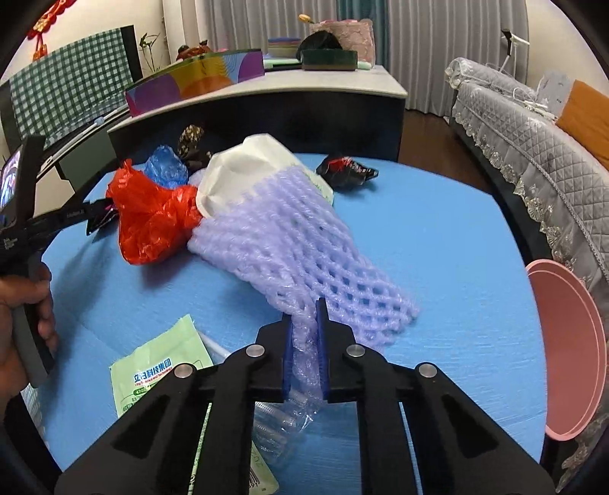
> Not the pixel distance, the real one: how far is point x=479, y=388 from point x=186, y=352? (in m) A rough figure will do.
0.19 m.
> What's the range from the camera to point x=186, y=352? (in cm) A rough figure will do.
12 cm.
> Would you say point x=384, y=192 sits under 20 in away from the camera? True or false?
True.
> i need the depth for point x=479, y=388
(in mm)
98 mm.
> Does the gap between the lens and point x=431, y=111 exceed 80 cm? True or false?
True.
